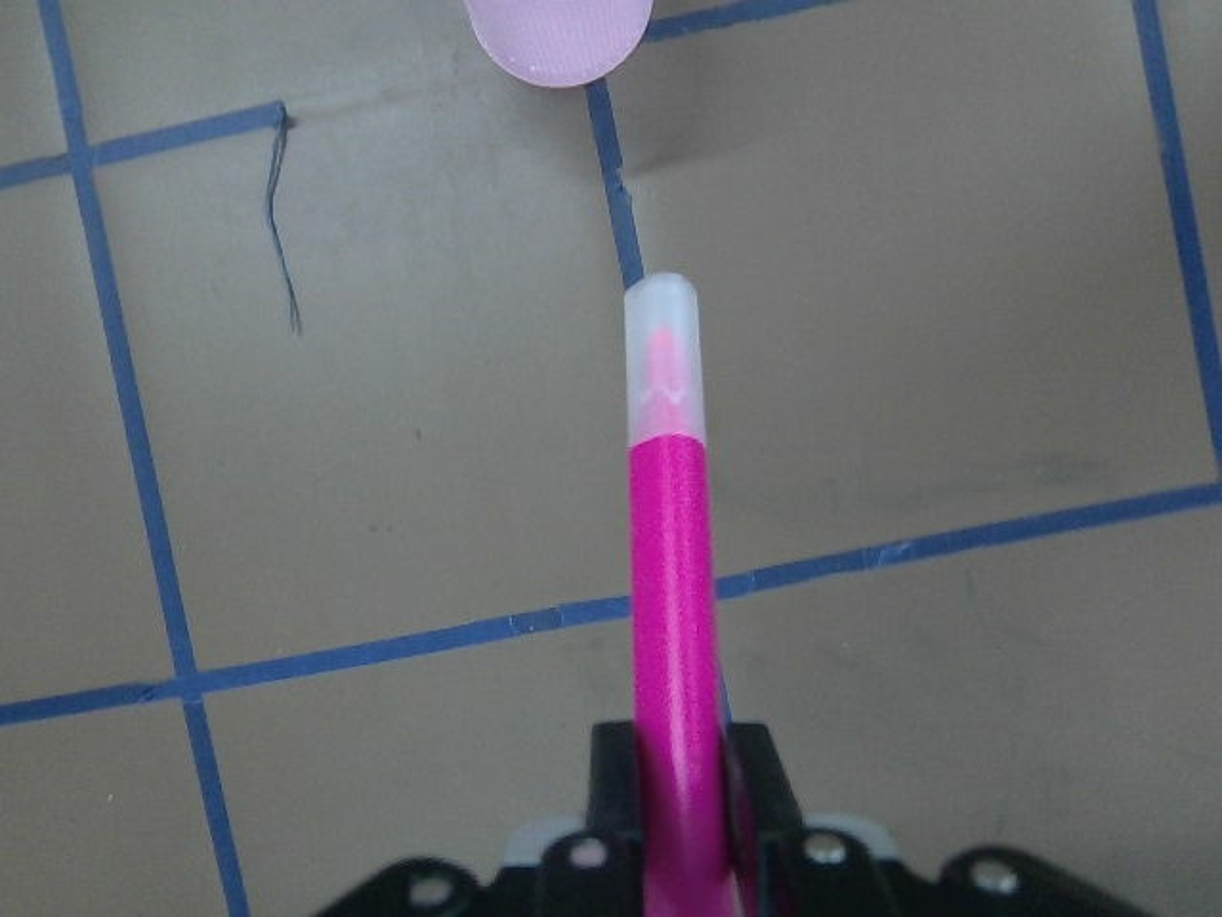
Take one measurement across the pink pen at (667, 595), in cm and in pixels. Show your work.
Actual span: about 1.5 cm
Endpoints: (633, 597), (713, 594)
Span in pixels = sqrt((713 - 633)^2 + (597 - 594)^2) = 80 px
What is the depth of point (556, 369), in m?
0.403
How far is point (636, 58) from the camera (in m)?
0.395
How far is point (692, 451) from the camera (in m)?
0.171
